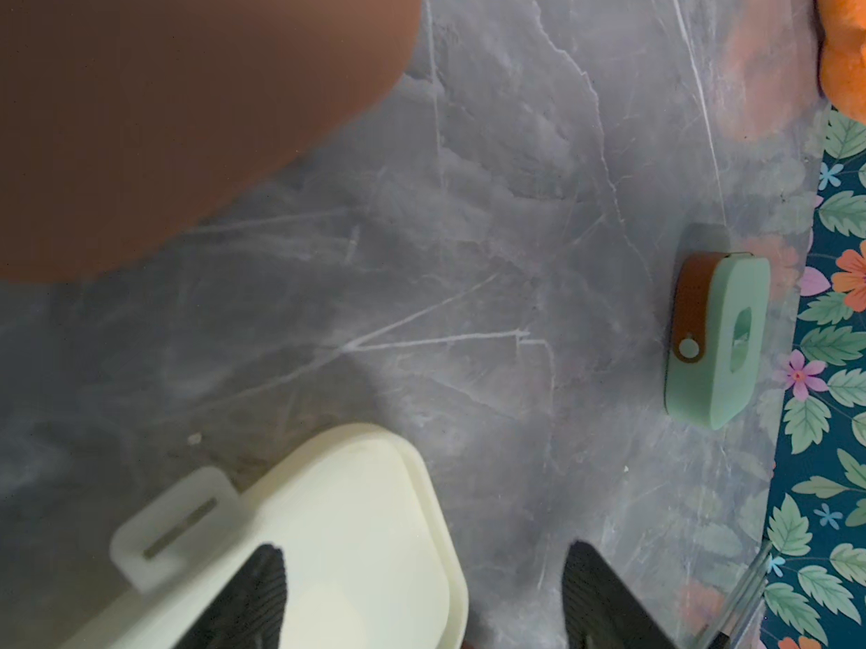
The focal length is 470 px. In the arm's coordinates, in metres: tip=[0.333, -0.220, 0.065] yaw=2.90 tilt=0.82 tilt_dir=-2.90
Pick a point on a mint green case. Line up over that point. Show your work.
Mint green case: pixel (709, 387)
Going straight down, the gripper lands at: (322, 486)
Offset right in the image ≈ 0.261 m
Offset up in the image ≈ -0.026 m, ignoring height (the point only appears above the landing spot because of the viewpoint)
Image right, in the arm's axes = (cos(yaw), sin(yaw)) = (cos(2.90), sin(2.90)) = (-0.971, 0.239)
Image up, in the arm's axes = (-sin(yaw), cos(yaw)) = (-0.239, -0.971)
Move = offset right * image right + offset up * image up = 0.261 * (-0.971, 0.239) + (-0.026) * (-0.239, -0.971) = (-0.247, 0.088) m
New position = tip + move = (0.333, -0.220) + (-0.247, 0.088) = (0.086, -0.132) m
Distance to move = sqrt((-0.247)^2 + 0.088^2) = 0.262 m
Lined up already (within 0.02 m)? 0.262 >= 0.02, so no
